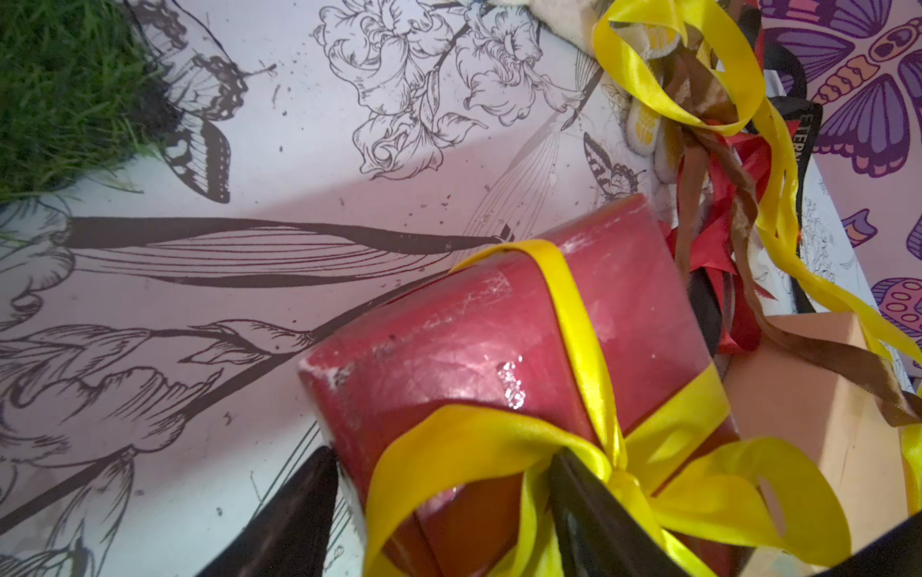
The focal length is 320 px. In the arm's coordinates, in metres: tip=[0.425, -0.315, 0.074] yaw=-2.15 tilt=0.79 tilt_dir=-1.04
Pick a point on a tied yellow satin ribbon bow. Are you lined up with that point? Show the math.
Tied yellow satin ribbon bow: pixel (472, 443)
Where the gripper would land if lowered vertically: (445, 465)
Error right in the picture ≈ -0.002 m
Error up in the picture ≈ 0.010 m
Picture right, in the arm's axes = (cos(yaw), sin(yaw)) = (cos(-2.15), sin(-2.15)) = (-0.547, -0.837)
Picture up, in the arm's axes = (-sin(yaw), cos(yaw)) = (0.837, -0.547)
Move = error right * picture right + error up * picture up = -0.002 * (-0.547, -0.837) + 0.010 * (0.837, -0.547) = (0.009, -0.004) m
New position = tip + move = (0.425, -0.315) + (0.009, -0.004) = (0.434, -0.319) m
Distance to move = sqrt(0.009^2 + (-0.004)^2) = 0.010 m
Lined up (within 0.02 m)? 0.010 < 0.02, so yes
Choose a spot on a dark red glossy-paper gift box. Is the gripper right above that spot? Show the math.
Dark red glossy-paper gift box: pixel (466, 341)
Where the gripper would land if lowered vertically: (445, 465)
Error right in the picture ≈ -0.001 m
Error up in the picture ≈ 0.033 m
Picture right, in the arm's axes = (cos(yaw), sin(yaw)) = (cos(-2.15), sin(-2.15)) = (-0.547, -0.837)
Picture up, in the arm's axes = (-sin(yaw), cos(yaw)) = (0.837, -0.547)
Move = error right * picture right + error up * picture up = -0.001 * (-0.547, -0.837) + 0.033 * (0.837, -0.547) = (0.028, -0.017) m
New position = tip + move = (0.425, -0.315) + (0.028, -0.017) = (0.453, -0.332) m
Distance to move = sqrt(0.028^2 + (-0.017)^2) = 0.033 m
Lined up (within 0.02 m)? 0.033 >= 0.02, so no
